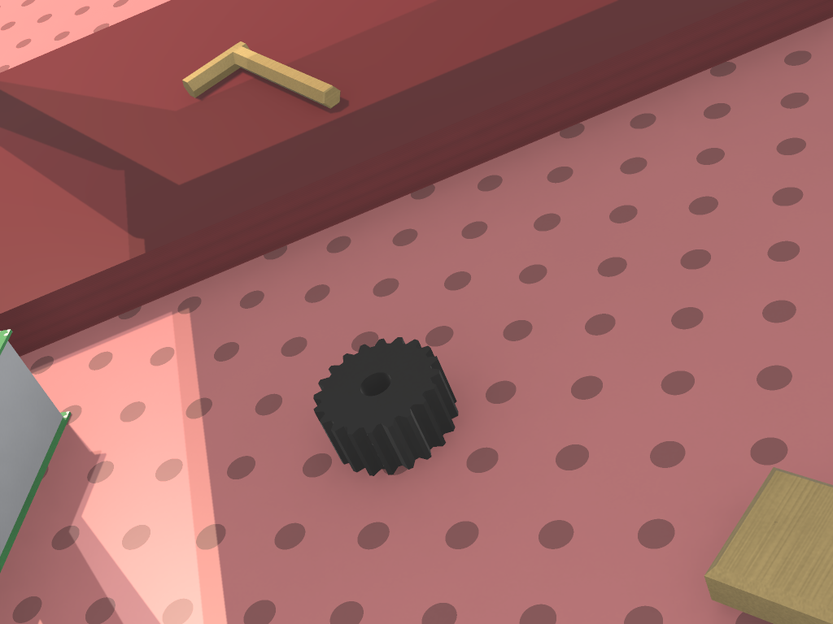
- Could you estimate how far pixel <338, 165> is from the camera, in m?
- Approximately 0.402m.
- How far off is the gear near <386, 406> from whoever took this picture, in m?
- Approximately 0.315m.
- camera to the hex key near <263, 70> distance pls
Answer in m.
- Approximately 0.457m.
